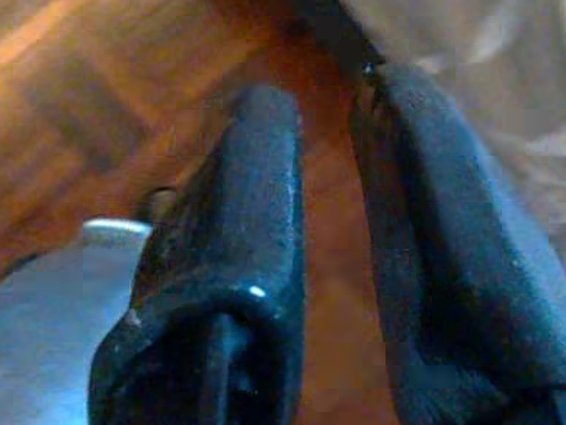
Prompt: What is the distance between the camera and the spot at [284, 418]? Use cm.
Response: approximately 7.2 cm

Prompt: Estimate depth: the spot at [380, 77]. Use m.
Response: approximately 0.084 m

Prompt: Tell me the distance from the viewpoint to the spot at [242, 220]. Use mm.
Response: approximately 63 mm

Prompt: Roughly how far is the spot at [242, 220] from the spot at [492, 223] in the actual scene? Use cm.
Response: approximately 2.7 cm

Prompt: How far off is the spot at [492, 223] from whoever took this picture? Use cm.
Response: approximately 6.1 cm

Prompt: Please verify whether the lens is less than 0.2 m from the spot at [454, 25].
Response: no

